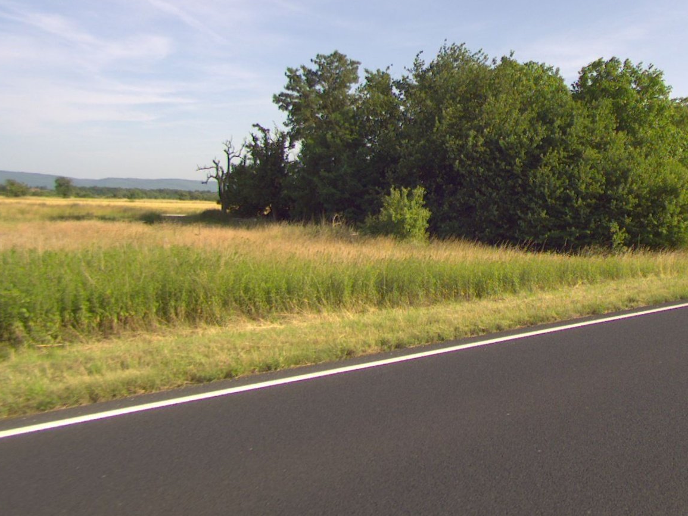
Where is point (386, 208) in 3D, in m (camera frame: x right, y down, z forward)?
(2.13, -2.33, 28.70)

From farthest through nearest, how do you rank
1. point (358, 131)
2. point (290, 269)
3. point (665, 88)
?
point (358, 131) → point (665, 88) → point (290, 269)

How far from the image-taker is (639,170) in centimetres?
2551

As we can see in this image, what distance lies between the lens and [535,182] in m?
29.0

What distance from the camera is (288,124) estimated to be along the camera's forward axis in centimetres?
6097

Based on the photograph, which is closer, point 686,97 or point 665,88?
point 665,88

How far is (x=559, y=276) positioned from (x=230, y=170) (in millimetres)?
42303

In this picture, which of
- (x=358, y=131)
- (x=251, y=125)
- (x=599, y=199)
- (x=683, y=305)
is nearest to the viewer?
(x=683, y=305)

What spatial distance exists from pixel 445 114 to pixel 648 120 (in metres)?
11.3

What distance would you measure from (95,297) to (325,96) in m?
40.3

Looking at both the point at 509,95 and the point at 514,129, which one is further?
the point at 509,95

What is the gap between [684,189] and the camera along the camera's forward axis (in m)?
24.0

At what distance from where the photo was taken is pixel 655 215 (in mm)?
24113

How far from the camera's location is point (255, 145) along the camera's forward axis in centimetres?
5091

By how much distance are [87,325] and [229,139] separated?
54861 millimetres

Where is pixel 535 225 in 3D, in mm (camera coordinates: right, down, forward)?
(9578, -1533, 28591)

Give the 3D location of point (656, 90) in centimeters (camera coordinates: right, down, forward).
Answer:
(1824, -934, 3197)

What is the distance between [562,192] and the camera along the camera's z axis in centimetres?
2698

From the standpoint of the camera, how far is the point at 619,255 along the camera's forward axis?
20.1m

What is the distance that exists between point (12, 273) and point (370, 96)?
34.8 m

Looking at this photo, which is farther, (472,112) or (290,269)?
(472,112)

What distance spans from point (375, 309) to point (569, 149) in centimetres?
2151

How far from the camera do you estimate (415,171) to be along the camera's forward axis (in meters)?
35.4
